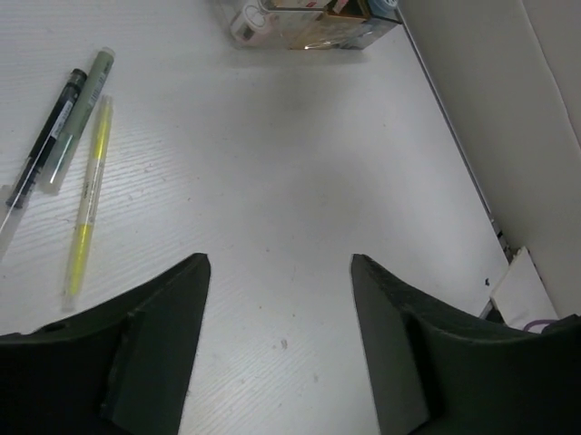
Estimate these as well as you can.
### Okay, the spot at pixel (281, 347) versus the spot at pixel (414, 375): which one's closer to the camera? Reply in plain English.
The spot at pixel (414, 375) is closer.

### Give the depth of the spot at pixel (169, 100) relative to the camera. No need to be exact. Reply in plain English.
Around 30 centimeters.

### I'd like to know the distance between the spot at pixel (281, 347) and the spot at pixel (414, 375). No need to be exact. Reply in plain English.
Roughly 25 centimeters in a straight line.

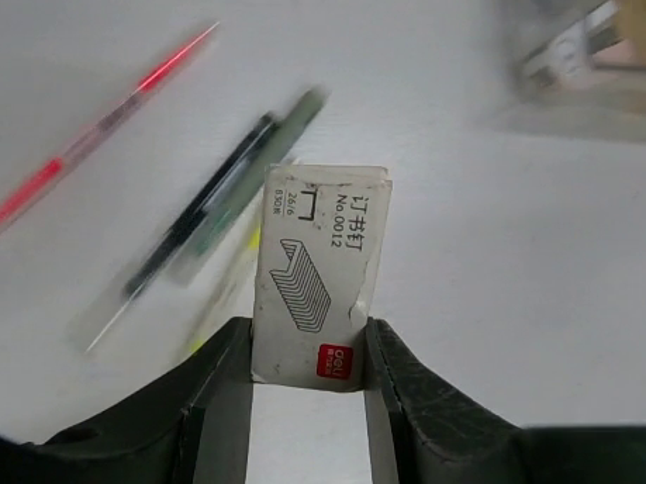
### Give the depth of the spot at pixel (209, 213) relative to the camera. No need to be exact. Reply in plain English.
Around 26 centimeters.

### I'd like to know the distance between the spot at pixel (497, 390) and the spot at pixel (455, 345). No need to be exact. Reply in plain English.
Roughly 4 centimeters in a straight line.

